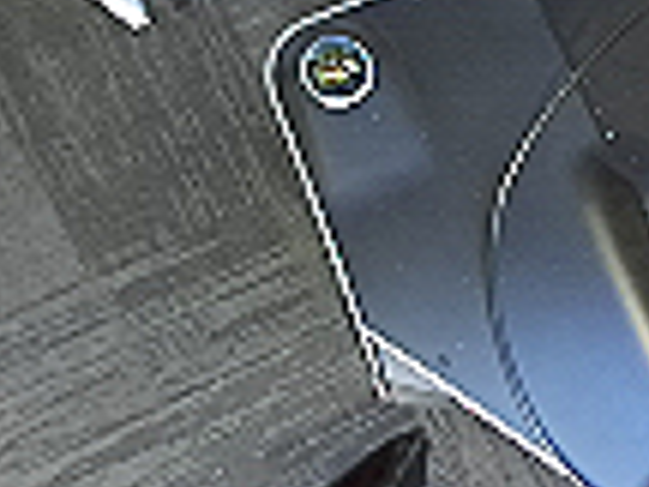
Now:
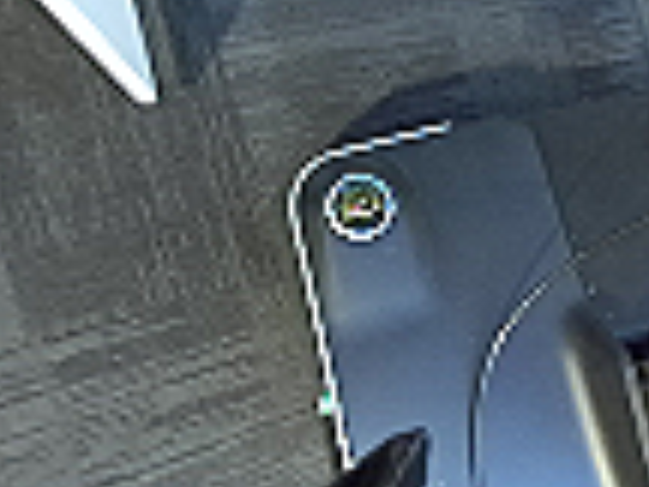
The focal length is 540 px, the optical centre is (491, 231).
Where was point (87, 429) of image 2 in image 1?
[155, 348]
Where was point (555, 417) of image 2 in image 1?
[578, 268]
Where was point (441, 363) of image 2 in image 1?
[448, 225]
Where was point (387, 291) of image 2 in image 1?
[380, 157]
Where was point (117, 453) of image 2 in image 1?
[186, 367]
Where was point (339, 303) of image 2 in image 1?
[330, 177]
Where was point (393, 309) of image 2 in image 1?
[389, 175]
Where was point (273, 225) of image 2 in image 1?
hidden
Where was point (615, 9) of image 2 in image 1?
out of view
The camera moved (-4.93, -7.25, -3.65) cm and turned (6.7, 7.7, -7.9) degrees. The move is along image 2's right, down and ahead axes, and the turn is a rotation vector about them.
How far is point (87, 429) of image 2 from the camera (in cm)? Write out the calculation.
Same point in image 1: (155, 348)
Lens distortion: small
With the camera's turn undone = (155, 348) rotated by (-6.7, -7.7, 7.9) degrees = (12, 372)
Disparity in x = 12 - 87 = -75 px
Pixels from centre = 12 - 491 = -479 px
Depth = (focal length · move right - pixels from centre · move ahead) / disparity = (540 · (-4.93) - (-479) · (-3.65)) / (-75) = (-2662.2 - 1748.35) / (-75) = -4410.55 / (-75) = 58.8 cm
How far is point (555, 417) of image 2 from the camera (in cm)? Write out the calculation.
Same point in image 1: (578, 268)
Lens distortion: small
With the camera's turn undone = (578, 268) rotated by (-6.7, -7.7, 7.9) degrees = (495, 338)
Disparity in y = 338 - 417 = -79 px
Pixels from centre = 338 - 231 = 107 px
Depth = (focal length · move down - pixels from centre · move ahead) / disparity = (540 · (-7.25) - 107 · (-3.65)) / (-79) = (-3915 - (-390.55)) / (-79) = -3524.45 / (-79) = 44.6 cm
